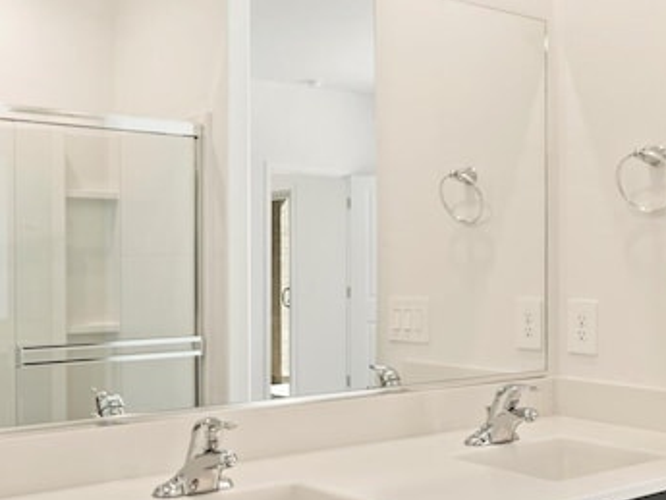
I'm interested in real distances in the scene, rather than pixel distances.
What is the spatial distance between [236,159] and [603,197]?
96cm

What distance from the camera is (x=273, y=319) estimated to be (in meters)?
1.82

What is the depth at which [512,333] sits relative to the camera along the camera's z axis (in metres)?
2.26

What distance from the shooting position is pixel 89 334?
1.57 meters

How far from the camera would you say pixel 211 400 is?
1.71 m

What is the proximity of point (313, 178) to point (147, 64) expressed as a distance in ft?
1.43

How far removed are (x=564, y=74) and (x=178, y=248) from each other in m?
1.16

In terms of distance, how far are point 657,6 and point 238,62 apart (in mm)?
1003

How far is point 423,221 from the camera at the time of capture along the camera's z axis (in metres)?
2.10

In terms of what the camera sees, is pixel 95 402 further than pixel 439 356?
No

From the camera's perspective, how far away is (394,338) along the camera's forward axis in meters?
2.03

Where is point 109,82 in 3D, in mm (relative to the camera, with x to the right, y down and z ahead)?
(-394, -296, 1589)

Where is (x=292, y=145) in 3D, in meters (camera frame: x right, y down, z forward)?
(-0.08, -0.21, 1.88)

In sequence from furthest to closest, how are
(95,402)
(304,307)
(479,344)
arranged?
(479,344) → (304,307) → (95,402)

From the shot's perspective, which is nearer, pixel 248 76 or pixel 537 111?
pixel 248 76

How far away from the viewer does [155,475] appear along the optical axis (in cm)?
161

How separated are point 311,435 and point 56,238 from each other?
664mm

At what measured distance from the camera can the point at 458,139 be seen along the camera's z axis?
2180 mm

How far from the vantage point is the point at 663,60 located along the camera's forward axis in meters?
2.13

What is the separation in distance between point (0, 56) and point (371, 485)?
0.95 meters

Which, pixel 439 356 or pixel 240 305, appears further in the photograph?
pixel 439 356

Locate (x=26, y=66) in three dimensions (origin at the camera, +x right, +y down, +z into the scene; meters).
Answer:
(-0.52, -0.31, 1.51)

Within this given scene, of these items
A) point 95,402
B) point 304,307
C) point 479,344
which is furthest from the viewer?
point 479,344
